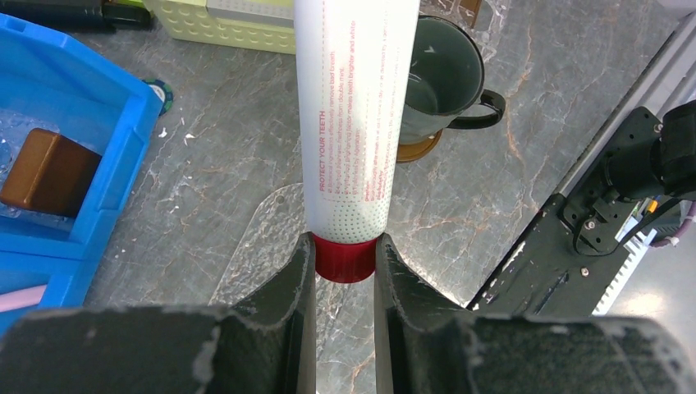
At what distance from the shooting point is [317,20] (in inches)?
3.67

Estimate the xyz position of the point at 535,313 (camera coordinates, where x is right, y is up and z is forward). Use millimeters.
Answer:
(199, -126, 386)

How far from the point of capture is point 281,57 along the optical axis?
38.4 centimetres

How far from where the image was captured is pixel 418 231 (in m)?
0.380

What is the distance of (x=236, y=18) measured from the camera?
304 mm

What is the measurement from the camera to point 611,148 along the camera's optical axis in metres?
0.429

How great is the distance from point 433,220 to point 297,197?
148mm

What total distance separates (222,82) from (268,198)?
132 mm

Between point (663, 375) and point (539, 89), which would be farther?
point (539, 89)

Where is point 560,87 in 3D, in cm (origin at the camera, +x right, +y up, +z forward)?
(26.1, 14.0, 44.4)

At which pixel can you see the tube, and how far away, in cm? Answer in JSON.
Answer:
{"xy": [358, 107], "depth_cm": 10.2}

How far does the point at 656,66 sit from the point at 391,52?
56.5cm

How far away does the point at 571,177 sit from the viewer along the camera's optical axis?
0.423 m

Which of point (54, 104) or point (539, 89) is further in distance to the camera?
point (539, 89)

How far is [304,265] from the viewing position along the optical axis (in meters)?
0.104

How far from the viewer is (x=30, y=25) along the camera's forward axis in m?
0.238

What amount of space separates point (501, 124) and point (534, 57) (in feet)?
0.350

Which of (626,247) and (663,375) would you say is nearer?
(663,375)
